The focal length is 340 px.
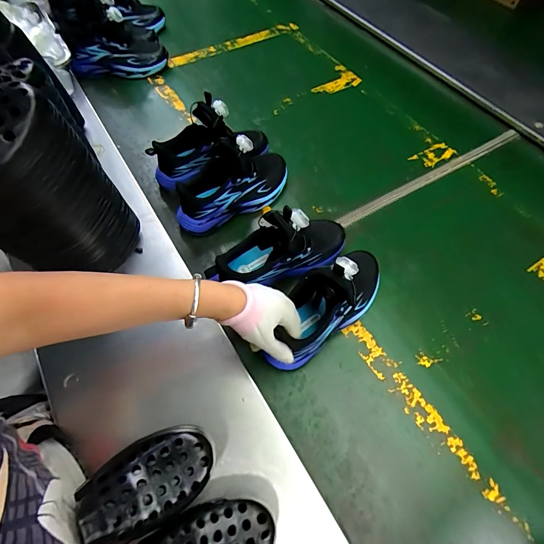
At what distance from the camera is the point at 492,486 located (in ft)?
1.397

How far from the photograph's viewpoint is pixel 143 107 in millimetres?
761

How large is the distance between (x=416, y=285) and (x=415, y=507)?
0.306 metres

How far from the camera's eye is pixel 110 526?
0.289 meters

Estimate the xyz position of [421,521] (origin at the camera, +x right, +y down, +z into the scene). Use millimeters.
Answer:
(172, 287, 407)

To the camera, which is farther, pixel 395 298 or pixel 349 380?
pixel 395 298

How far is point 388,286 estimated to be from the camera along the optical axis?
556 millimetres

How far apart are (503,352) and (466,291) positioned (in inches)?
4.06

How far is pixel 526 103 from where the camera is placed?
79.3 centimetres

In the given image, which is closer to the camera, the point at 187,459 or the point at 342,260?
the point at 187,459

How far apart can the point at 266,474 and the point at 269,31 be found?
3.411ft

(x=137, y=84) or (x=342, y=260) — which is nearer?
(x=342, y=260)

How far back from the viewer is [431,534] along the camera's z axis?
1.315 ft

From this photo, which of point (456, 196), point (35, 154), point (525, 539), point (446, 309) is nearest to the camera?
point (35, 154)

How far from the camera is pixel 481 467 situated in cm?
43.6

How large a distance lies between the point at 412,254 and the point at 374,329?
0.164m

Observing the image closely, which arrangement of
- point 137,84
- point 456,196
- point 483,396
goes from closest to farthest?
point 483,396 → point 456,196 → point 137,84

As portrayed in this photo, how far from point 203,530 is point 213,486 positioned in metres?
0.078

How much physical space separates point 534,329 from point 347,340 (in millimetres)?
287

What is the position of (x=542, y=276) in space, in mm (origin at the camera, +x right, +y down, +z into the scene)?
(451, 7, 581)

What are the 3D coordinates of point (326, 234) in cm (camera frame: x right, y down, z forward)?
(8.8, -6.1, 54.9)

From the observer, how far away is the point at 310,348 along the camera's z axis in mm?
469

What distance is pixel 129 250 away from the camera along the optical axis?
0.534 m
